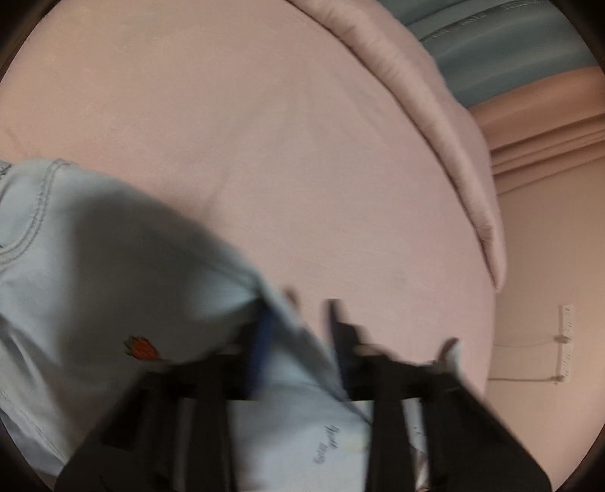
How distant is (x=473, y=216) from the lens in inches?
21.32

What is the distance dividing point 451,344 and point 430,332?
0.378 ft

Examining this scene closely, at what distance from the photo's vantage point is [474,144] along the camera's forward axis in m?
0.614

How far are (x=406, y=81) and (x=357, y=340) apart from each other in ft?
1.613

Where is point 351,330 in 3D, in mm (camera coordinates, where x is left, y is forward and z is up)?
(-19, 88, -34)

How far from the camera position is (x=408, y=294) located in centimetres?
25.6

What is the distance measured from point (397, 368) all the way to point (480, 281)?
2.283 ft

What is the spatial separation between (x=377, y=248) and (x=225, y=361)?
7.74 inches

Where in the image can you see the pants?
(94, 272)

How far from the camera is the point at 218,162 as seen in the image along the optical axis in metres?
0.144

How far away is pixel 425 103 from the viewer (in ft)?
1.201

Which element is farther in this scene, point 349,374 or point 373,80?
point 373,80

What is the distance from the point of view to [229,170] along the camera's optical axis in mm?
149

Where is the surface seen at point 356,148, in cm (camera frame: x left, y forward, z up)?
(-6.0, 24.6, 11.5)

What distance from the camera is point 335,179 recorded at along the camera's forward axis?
212 mm

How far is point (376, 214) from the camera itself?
24.1 cm

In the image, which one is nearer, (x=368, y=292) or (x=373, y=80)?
(x=368, y=292)

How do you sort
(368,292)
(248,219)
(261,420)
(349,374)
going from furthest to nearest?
(368,292), (248,219), (261,420), (349,374)
